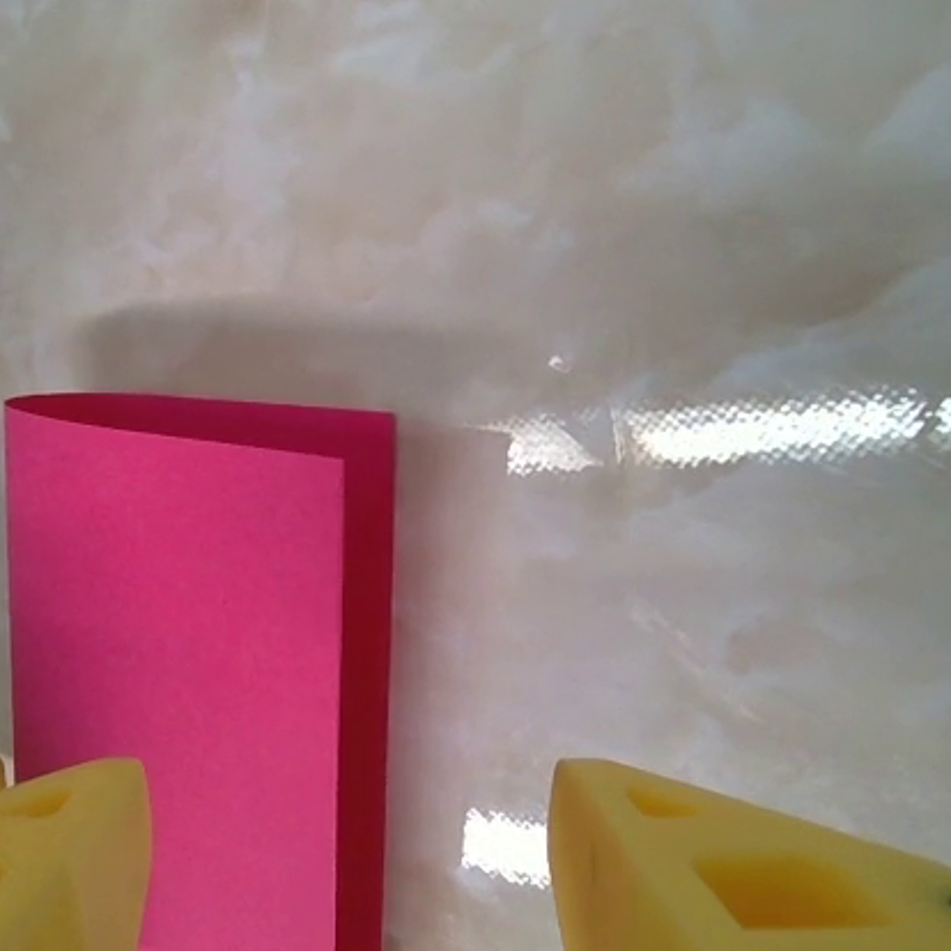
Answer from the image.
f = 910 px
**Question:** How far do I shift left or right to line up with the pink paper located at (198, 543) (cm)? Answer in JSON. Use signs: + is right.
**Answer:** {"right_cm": -2.7}

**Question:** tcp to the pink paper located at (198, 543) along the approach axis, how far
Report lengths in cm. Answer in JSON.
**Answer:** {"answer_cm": 7.1}

